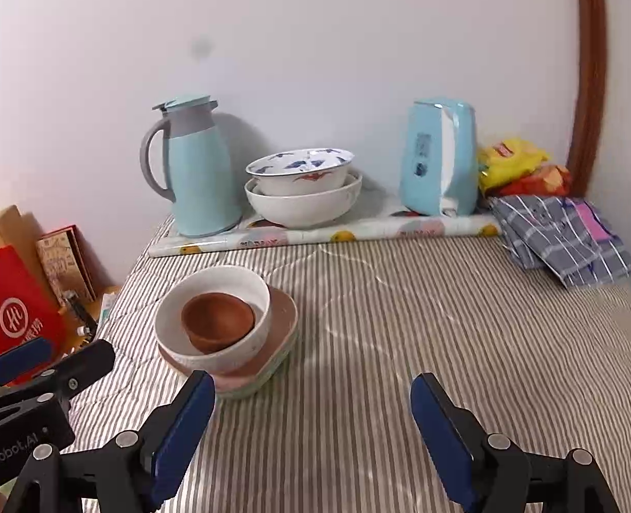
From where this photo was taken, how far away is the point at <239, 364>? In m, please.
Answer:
0.271
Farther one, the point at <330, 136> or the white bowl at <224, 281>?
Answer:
point at <330, 136>
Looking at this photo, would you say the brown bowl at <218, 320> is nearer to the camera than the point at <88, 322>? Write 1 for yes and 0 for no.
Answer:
1
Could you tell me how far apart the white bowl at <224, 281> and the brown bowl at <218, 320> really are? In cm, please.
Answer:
5.0
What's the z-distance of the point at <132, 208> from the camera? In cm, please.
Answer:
64.2
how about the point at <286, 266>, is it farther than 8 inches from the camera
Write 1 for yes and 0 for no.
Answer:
1
